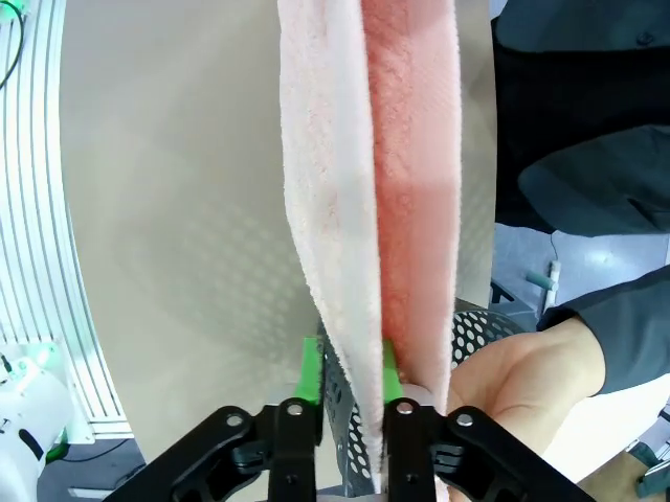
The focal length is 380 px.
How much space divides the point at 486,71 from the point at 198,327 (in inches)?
21.58

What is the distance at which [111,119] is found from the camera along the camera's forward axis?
0.37 metres

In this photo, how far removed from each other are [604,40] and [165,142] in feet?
1.74

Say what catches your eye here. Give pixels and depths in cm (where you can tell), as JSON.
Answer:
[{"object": "basket", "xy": [471, 329], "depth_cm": 36.2}, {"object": "towel", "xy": [335, 189]}]

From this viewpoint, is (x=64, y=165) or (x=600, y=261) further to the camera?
(x=600, y=261)

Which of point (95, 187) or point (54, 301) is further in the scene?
point (54, 301)

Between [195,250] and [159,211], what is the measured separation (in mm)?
65

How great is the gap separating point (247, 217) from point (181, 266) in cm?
10.4

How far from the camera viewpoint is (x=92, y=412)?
596mm

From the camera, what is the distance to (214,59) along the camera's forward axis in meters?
0.39

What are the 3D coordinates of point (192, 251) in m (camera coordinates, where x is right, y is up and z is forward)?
(-0.178, 0.007, 0.443)

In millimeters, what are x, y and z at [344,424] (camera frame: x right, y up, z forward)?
(8, -158, 334)

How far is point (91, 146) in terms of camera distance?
1.229 feet

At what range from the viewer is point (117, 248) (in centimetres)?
41.5

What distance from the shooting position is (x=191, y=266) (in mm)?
447

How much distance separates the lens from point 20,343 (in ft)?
1.72

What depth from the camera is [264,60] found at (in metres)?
0.41

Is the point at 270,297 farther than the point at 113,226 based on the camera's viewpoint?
Yes
